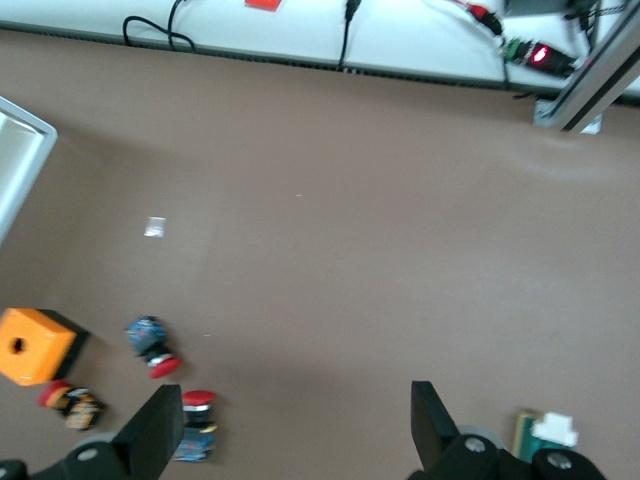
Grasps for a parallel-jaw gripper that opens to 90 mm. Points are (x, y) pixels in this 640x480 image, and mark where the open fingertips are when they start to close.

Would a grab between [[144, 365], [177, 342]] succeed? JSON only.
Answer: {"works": true}

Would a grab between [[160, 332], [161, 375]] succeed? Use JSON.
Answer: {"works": false, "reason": "finger_hits_object"}

